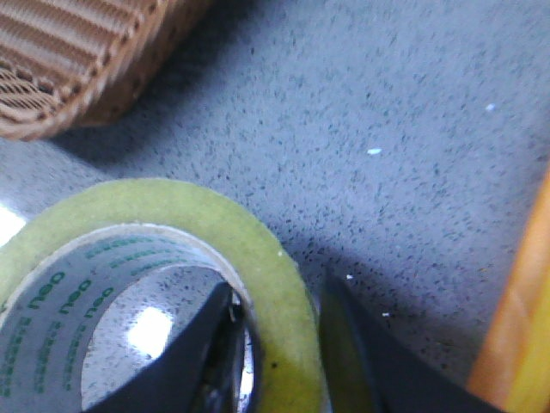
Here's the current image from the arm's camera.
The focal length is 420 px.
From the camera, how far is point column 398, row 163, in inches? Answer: About 9.1 in.
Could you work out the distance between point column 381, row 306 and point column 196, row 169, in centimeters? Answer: Just about 12.8 cm.
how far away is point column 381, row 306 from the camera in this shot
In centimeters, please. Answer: Maybe 20.6 cm.
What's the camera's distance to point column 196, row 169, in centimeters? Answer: Its depth is about 25.0 cm.
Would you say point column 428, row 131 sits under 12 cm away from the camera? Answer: Nope.
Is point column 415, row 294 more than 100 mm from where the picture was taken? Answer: Yep.
